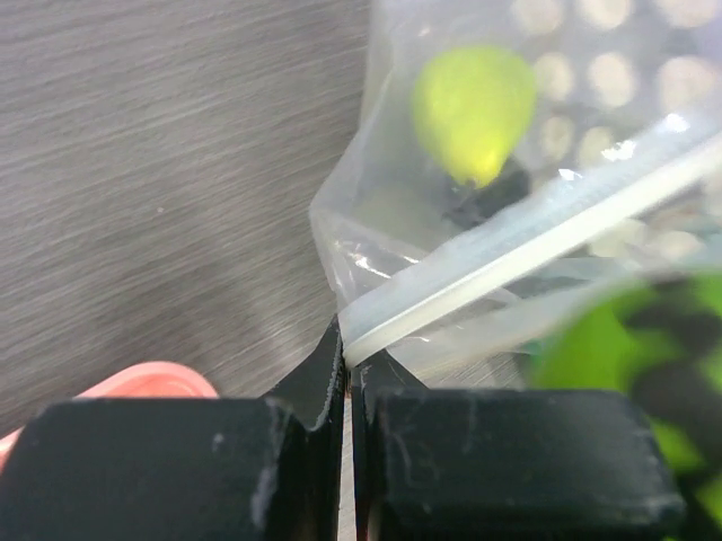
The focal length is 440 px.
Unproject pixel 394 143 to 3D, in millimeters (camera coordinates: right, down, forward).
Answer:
(17, -67, 228)

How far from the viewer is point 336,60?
33.6cm

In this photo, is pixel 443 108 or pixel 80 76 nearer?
pixel 443 108

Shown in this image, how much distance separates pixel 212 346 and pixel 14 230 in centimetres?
13.1

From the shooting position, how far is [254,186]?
11.87 inches

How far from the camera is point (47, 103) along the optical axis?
268 mm

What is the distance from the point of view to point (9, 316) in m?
0.25

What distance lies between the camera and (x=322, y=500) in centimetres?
6.1

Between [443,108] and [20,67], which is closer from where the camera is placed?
[443,108]

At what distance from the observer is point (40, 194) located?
0.852 ft

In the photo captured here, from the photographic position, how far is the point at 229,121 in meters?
0.30

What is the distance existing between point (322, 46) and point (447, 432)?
0.35 meters

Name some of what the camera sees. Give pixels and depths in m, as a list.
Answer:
- yellow-green pear (474, 107): 0.210 m

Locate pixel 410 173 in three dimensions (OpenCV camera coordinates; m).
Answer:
(0.024, -0.050, 0.224)

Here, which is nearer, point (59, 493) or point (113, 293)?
point (59, 493)

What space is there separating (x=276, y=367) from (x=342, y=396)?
21.4 centimetres

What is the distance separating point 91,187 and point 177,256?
65 millimetres

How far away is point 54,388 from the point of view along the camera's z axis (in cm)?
24.8
